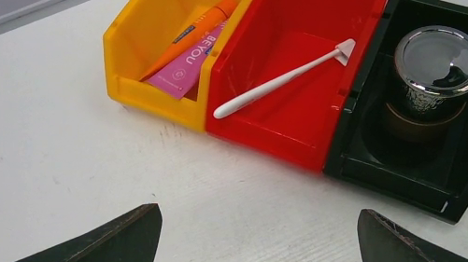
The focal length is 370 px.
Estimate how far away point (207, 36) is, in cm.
38.8
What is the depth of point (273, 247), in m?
0.339
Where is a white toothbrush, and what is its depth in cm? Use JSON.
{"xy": [339, 52], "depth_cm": 39.3}
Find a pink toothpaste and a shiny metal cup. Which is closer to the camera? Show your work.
Pink toothpaste: at (177, 76), depth ≈ 36.8 cm
Shiny metal cup: at (438, 60), depth ≈ 26.6 cm
Comparison: 26.6 < 36.8
Closer: shiny metal cup
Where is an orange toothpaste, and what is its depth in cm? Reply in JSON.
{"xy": [219, 13], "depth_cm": 40.6}
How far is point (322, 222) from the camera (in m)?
0.343
